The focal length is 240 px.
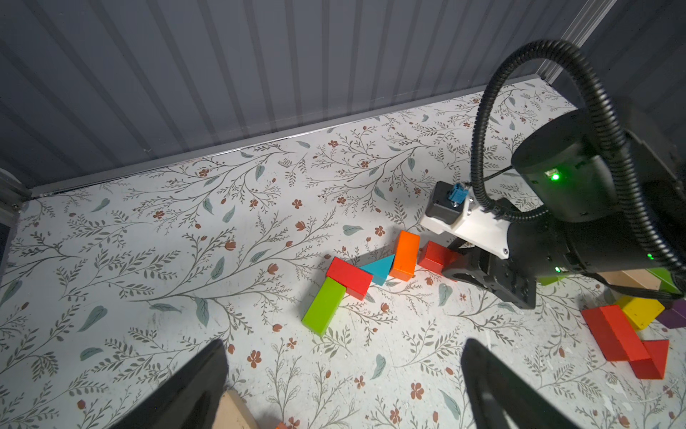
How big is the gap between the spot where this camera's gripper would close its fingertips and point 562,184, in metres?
0.178

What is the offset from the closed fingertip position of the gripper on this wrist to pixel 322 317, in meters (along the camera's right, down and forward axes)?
(-0.024, 0.067, 0.196)

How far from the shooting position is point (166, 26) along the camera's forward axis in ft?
1.035

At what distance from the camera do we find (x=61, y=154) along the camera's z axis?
387 mm

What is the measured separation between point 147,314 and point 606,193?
464mm

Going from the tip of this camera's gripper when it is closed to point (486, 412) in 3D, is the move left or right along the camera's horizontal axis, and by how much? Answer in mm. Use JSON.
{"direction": "right", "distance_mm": 48}

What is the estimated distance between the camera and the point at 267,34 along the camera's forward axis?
14.41 inches

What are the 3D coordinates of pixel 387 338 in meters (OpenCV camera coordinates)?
(0.057, 0.150, 0.311)

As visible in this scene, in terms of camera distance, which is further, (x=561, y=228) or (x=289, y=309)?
(x=289, y=309)

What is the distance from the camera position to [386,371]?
293 mm

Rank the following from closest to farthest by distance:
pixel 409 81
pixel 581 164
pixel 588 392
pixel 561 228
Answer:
pixel 581 164 < pixel 561 228 < pixel 588 392 < pixel 409 81

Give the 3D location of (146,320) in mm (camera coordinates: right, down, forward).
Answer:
(-248, 126, 302)

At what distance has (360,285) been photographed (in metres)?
0.315

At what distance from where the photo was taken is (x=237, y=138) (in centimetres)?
49.0

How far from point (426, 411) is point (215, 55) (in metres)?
0.529

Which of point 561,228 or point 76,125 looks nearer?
point 561,228

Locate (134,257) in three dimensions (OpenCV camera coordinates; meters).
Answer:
(-0.296, 0.057, 0.340)

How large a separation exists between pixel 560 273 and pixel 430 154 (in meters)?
0.304

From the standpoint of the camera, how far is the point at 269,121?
1.596 ft

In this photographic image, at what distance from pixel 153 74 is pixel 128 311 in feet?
1.018

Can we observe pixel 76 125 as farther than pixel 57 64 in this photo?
Yes

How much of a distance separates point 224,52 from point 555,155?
426 mm

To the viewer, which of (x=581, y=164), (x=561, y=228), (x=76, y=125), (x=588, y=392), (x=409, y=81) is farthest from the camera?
(x=409, y=81)

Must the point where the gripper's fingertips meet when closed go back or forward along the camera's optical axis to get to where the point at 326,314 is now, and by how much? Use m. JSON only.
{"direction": "forward", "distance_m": 0.197}

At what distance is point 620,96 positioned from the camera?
1.859 ft

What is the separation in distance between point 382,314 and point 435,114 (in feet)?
1.405

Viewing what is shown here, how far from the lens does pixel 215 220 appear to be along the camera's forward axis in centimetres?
37.7
